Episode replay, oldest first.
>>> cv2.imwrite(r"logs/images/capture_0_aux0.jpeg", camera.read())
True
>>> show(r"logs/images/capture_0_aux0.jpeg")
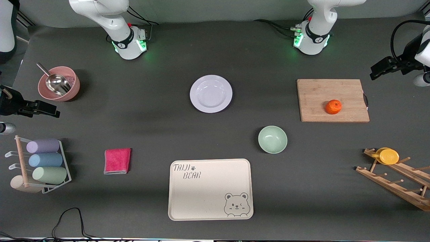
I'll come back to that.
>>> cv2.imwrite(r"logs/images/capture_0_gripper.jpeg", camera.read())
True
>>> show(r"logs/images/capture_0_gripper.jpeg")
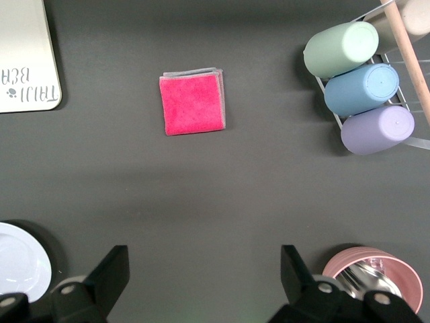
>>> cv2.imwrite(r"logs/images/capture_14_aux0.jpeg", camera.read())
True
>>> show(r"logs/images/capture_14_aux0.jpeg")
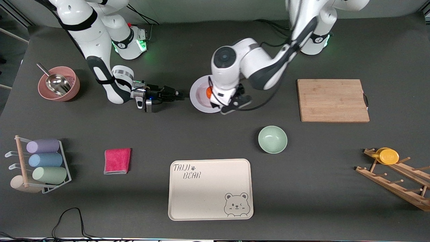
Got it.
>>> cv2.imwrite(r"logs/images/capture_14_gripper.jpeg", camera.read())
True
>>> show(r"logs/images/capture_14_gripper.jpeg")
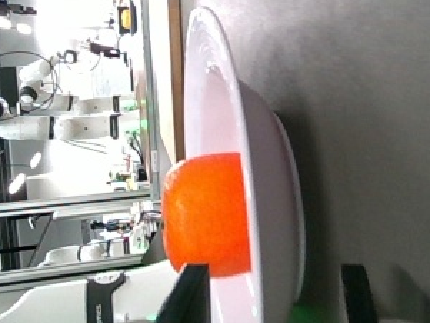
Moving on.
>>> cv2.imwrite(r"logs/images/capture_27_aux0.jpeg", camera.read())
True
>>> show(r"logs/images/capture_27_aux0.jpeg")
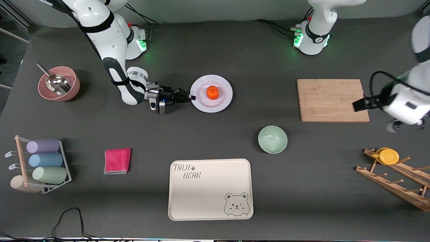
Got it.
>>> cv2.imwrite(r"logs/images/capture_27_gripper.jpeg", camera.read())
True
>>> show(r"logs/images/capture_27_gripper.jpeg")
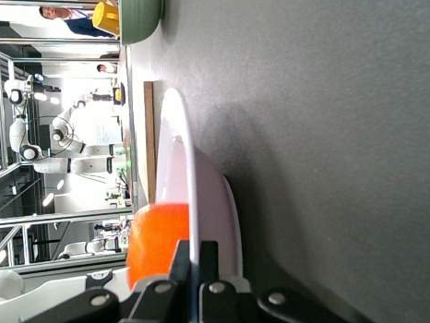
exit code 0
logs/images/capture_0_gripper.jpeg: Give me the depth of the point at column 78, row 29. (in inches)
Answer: approximately 19.8 inches
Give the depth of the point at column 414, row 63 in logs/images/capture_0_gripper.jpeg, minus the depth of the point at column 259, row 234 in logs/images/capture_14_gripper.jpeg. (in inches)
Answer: 5.6 inches
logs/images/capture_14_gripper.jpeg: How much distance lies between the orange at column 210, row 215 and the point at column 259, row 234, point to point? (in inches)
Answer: approximately 1.9 inches
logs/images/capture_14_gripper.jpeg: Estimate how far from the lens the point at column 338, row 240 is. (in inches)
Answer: approximately 8.4 inches
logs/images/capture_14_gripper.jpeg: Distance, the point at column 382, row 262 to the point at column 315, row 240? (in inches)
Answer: approximately 2.6 inches
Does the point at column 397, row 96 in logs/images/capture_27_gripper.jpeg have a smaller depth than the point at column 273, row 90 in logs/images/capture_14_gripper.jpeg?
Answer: yes
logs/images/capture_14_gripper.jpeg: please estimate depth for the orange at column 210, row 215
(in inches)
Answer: approximately 9.6 inches
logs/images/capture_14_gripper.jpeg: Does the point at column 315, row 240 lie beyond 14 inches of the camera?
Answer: no
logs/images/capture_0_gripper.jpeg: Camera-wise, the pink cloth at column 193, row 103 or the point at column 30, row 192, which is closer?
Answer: the pink cloth at column 193, row 103
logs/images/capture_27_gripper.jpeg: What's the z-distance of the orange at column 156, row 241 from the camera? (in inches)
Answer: approximately 8.5 inches
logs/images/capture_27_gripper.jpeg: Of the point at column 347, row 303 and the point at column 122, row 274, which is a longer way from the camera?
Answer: the point at column 122, row 274
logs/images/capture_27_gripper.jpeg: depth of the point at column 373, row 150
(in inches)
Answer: approximately 3.9 inches
